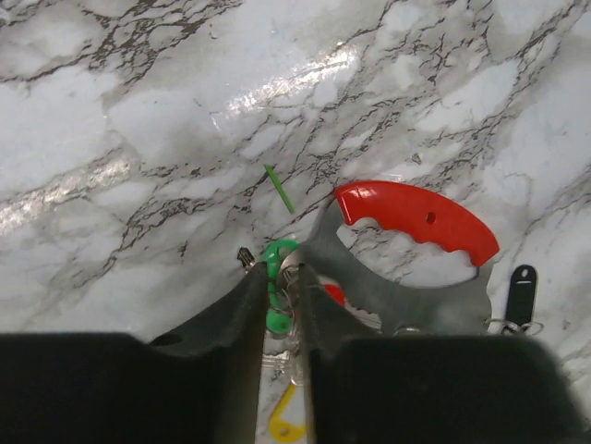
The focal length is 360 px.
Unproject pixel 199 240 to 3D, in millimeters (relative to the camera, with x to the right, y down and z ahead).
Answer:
(-47, 7, 170)

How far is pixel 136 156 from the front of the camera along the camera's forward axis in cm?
15.6

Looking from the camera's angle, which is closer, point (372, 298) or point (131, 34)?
point (131, 34)

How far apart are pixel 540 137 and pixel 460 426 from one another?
251mm

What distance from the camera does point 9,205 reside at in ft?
0.474

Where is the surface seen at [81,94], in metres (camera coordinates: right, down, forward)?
(-0.088, -0.053, 0.145)

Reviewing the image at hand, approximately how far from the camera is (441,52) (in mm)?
193

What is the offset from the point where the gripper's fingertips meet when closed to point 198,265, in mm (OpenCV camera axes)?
(-41, 0, 23)

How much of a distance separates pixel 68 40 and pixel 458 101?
0.190 metres

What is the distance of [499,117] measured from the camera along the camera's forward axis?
0.212 m

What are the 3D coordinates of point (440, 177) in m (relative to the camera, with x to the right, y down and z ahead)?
(0.081, -0.028, 0.207)

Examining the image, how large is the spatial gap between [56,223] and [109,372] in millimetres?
146

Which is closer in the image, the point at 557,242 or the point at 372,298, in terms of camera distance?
the point at 372,298

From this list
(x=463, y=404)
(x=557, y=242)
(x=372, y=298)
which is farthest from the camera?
(x=557, y=242)

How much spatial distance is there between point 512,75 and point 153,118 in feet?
0.659

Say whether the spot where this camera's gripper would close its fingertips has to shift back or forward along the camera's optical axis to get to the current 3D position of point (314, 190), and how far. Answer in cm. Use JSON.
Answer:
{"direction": "forward", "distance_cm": 3.5}

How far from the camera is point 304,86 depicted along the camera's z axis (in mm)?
173

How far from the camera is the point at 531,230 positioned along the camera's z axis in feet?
0.777

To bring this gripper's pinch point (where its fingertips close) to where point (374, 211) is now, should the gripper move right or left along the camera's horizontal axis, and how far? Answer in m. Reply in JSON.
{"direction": "right", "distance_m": 0.047}

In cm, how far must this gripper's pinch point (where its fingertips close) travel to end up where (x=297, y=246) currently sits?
3.8

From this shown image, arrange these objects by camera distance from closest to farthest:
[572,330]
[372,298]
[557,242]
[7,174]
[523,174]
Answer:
[7,174] < [372,298] < [523,174] < [557,242] < [572,330]

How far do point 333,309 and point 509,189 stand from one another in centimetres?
18.3

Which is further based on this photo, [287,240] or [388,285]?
[388,285]

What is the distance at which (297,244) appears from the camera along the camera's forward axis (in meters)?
0.186

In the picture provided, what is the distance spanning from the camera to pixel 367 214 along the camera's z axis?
0.192 metres

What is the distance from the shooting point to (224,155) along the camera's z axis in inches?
6.59

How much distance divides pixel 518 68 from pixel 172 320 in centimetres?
23.8
